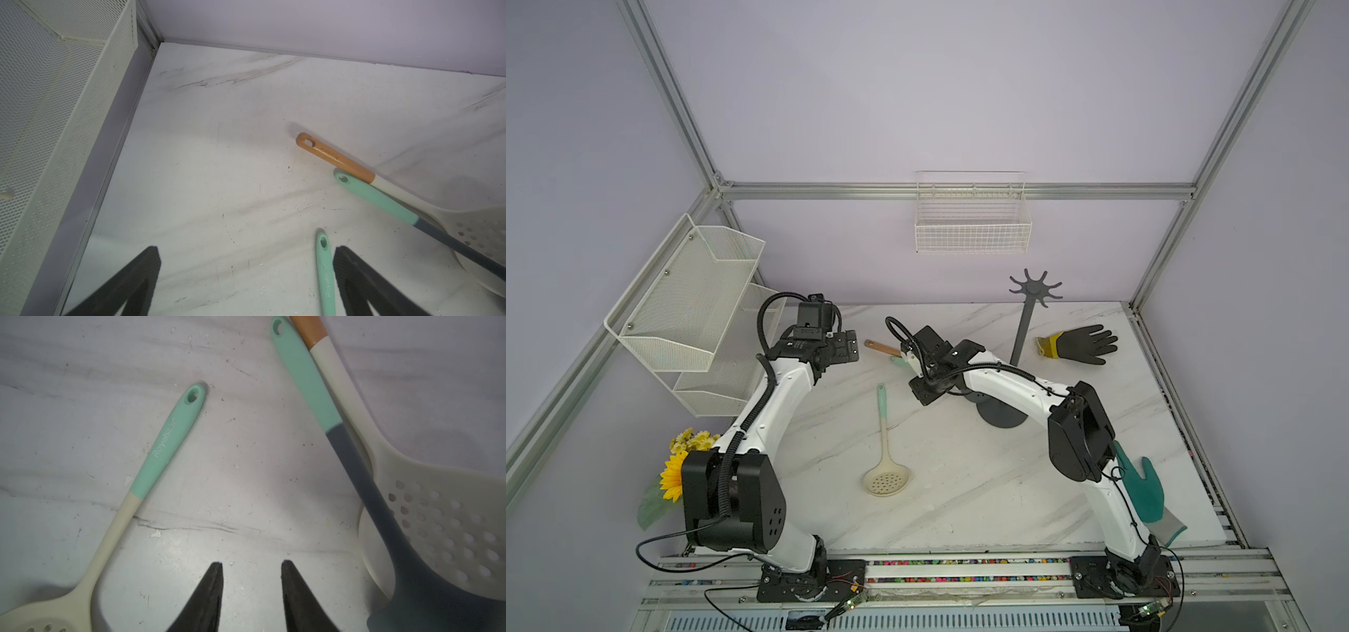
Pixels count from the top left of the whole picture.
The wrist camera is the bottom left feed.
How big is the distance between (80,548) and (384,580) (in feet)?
0.94

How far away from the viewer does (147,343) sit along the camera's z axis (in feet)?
0.56

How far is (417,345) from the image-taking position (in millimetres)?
162

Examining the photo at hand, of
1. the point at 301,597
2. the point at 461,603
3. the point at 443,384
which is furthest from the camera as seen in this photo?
the point at 443,384

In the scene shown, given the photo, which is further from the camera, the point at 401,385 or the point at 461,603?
the point at 401,385

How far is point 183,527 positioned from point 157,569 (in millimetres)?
45

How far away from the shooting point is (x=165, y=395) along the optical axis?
0.17 meters

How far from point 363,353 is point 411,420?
7.3 centimetres

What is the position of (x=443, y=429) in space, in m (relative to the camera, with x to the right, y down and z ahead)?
(0.176, -0.034, 0.161)

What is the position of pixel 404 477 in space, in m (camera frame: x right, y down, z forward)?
(0.135, 0.006, 0.154)

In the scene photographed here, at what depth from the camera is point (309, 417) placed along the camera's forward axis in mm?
165

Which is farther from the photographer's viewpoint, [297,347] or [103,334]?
[103,334]

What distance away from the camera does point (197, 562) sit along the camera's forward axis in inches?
6.61

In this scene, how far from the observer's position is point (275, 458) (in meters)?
0.17

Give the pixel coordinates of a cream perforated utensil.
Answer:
(438, 507)

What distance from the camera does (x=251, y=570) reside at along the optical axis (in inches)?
6.53

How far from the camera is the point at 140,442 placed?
0.17 meters

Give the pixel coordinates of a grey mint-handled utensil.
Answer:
(370, 485)

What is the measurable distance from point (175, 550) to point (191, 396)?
0.447ft
